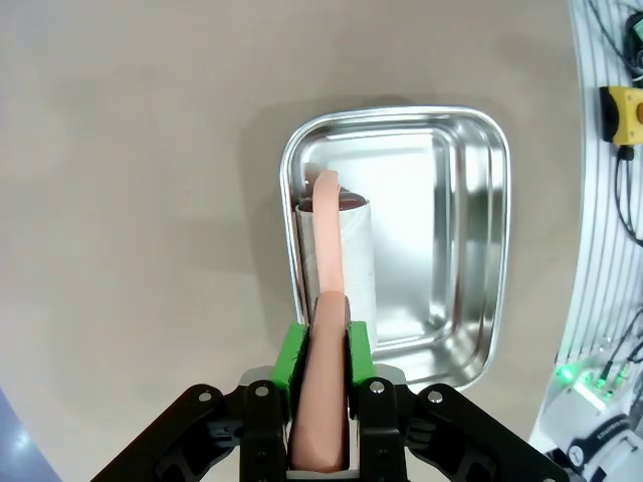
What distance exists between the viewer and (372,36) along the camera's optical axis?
0.681 ft

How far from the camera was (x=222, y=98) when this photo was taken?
0.213 meters

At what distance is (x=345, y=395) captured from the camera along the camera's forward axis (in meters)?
0.114

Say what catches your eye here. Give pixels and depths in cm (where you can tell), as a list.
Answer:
- pink handle (324, 393): 11.1 cm
- white roller (351, 263)

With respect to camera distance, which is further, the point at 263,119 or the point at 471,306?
the point at 471,306

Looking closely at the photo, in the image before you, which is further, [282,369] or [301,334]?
[301,334]

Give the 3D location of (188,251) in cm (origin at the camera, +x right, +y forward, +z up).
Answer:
(-9.1, 24.1, -0.4)

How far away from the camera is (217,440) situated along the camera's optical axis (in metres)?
0.097

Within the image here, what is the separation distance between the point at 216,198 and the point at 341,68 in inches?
4.59

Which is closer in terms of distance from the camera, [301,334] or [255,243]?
[301,334]

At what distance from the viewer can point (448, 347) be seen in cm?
26.0

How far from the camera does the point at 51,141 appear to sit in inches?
8.12

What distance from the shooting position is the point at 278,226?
0.241 metres

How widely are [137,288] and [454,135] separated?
24.7 centimetres

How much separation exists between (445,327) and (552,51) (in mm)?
238

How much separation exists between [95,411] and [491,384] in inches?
15.01

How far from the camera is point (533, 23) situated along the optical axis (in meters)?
0.208

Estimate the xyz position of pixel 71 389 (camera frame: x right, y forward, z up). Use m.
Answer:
(-0.235, 0.269, -0.135)
